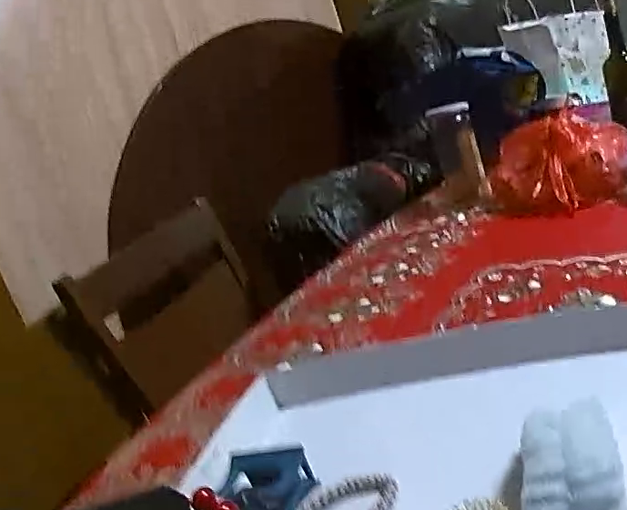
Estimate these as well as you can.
[request] How far apart are pixel (606, 114) and pixel (227, 222) in real space, point to point?
[reply] approximately 0.837 metres
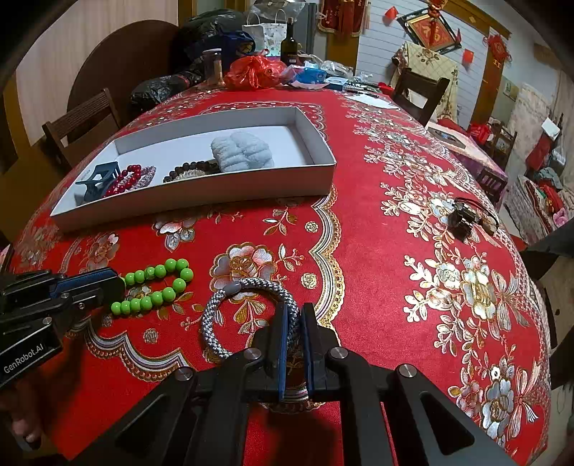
[request] How far apart are pixel (362, 95) and the small dark hair accessory near (466, 214) in real space, point to point?
[reply] approximately 0.669 metres
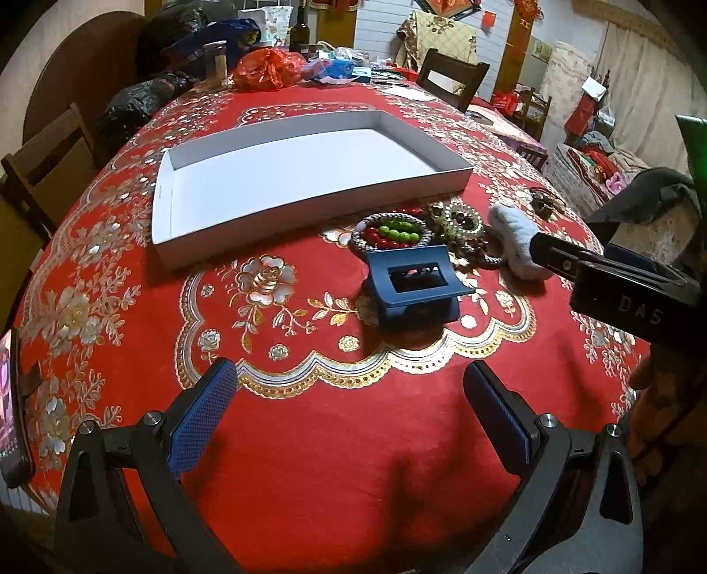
[request] How far apart are the empty white shallow box near (273, 176) and pixel (378, 304) in real space, point to point?
[reply] approximately 0.195 metres
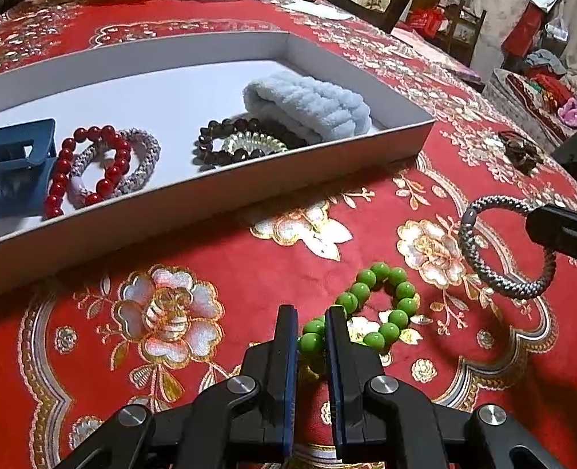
[request] How far apart are pixel (179, 50) and the shallow white cardboard tray near (176, 198) in real space, point to point?
[reply] approximately 0.223 metres
